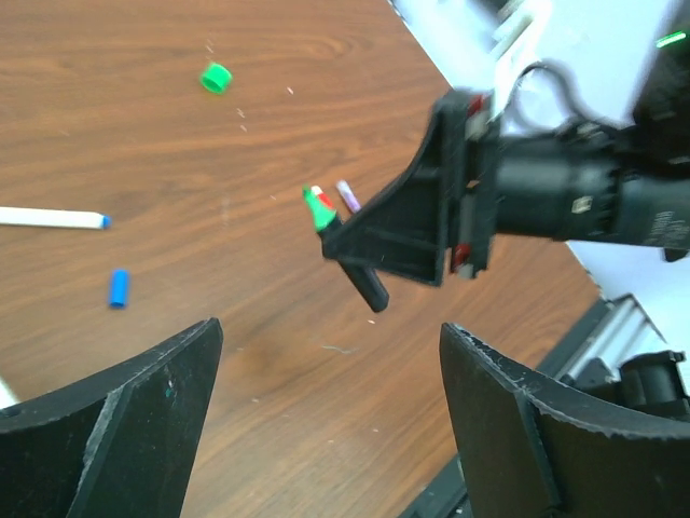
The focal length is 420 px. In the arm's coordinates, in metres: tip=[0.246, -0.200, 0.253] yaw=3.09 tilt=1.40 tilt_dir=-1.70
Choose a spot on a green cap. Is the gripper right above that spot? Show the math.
Green cap: at (217, 76)
Spot straight below the gripper: (204, 433)
Offset right in the image ~ -0.057 m, ignoring height (the point only appears right of the landing spot because of the viewpoint)
Offset up in the image ~ 0.387 m
Image right, in the arm's axes = (cos(yaw), sin(yaw)) = (cos(3.09), sin(3.09)) = (-0.999, 0.052)
Image up, in the arm's axes = (-sin(yaw), cos(yaw)) = (-0.052, -0.999)
Move = offset right * image right + offset up * image up = -0.057 * (-0.999, 0.052) + 0.387 * (-0.052, -0.999) = (0.037, -0.390) m
New position = tip + move = (0.246, -0.200) + (0.037, -0.390) = (0.283, -0.590) m
Distance to move = sqrt(0.037**2 + (-0.390)**2) = 0.392 m
Lined up (within 0.02 m)? 0.392 >= 0.02, so no
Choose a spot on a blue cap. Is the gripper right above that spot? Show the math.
Blue cap: at (121, 275)
Spot straight below the gripper: (204, 433)
Offset right in the image ~ -0.090 m
Offset up in the image ~ 0.116 m
Image right, in the arm's axes = (cos(yaw), sin(yaw)) = (cos(3.09), sin(3.09)) = (-0.999, 0.052)
Image up, in the arm's axes = (-sin(yaw), cos(yaw)) = (-0.052, -0.999)
Move = offset right * image right + offset up * image up = -0.090 * (-0.999, 0.052) + 0.116 * (-0.052, -0.999) = (0.084, -0.121) m
New position = tip + move = (0.246, -0.200) + (0.084, -0.121) = (0.330, -0.321) m
Distance to move = sqrt(0.084**2 + (-0.121)**2) = 0.147 m
Lined up (within 0.02 m)? 0.147 >= 0.02, so no
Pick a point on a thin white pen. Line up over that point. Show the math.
Thin white pen: at (346, 193)
Spot straight below the gripper: (204, 433)
Offset right in the image ~ 0.119 m
Offset up in the image ~ 0.280 m
Image right, in the arm's axes = (cos(yaw), sin(yaw)) = (cos(3.09), sin(3.09)) = (-0.999, 0.052)
Image up, in the arm's axes = (-sin(yaw), cos(yaw)) = (-0.052, -0.999)
Move = offset right * image right + offset up * image up = 0.119 * (-0.999, 0.052) + 0.280 * (-0.052, -0.999) = (-0.133, -0.274) m
New position = tip + move = (0.246, -0.200) + (-0.133, -0.274) = (0.113, -0.474) m
Distance to move = sqrt((-0.133)**2 + (-0.274)**2) = 0.305 m
Lined up to begin with (within 0.02 m)? 0.305 >= 0.02, so no
